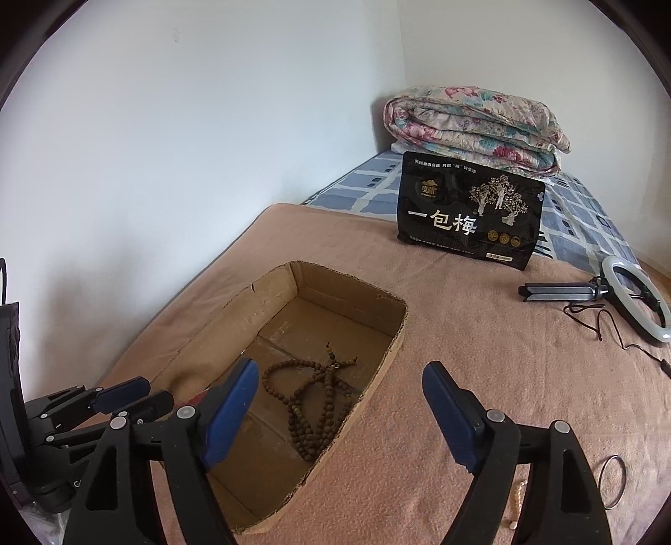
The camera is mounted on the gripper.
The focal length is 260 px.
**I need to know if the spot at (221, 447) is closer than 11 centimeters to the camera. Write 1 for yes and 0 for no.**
1

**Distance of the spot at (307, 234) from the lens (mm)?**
That's 479 millimeters.

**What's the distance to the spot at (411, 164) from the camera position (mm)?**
Maybe 356 millimeters.

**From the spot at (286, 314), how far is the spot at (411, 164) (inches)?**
Just about 11.5 inches.

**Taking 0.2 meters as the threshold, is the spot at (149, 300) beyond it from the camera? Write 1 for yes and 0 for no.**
1

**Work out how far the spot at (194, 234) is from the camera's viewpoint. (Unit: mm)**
The spot at (194, 234) sits about 410 millimeters away.

